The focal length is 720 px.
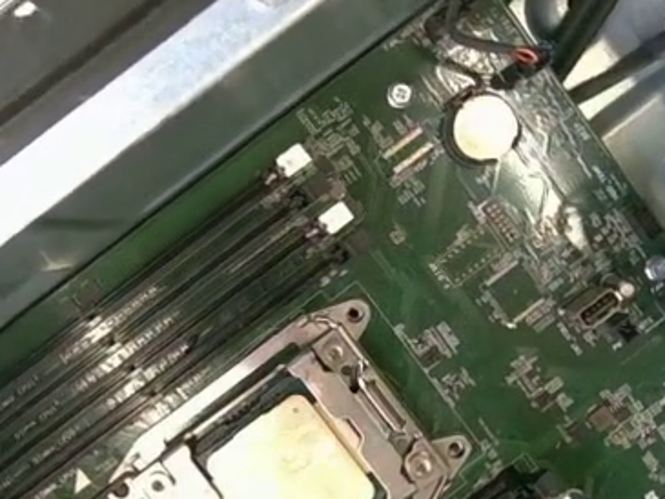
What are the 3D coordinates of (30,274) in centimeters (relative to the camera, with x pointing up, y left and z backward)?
(-0.7, 8.9, -20.7)

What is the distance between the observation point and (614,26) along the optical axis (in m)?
0.254

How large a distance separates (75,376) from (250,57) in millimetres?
173

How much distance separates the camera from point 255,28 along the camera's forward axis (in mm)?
79

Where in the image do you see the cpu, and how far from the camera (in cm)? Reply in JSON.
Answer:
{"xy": [286, 470], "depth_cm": 22.5}

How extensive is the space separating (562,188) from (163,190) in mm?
127

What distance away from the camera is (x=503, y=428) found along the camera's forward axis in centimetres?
23.9

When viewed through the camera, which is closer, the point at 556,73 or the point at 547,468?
the point at 547,468

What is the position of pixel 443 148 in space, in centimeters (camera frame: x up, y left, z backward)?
(3.2, -3.5, -23.4)

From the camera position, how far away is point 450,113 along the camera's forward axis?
232 millimetres

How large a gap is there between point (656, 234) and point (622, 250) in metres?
0.012

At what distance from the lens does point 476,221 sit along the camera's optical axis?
236 millimetres

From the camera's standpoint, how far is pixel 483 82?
234 millimetres

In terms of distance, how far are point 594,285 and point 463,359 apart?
0.163 feet

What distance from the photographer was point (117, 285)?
0.741ft

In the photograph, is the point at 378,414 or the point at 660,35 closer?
the point at 378,414

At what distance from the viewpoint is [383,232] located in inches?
9.18

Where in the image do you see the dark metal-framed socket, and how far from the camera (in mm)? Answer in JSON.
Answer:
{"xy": [414, 436], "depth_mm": 232}
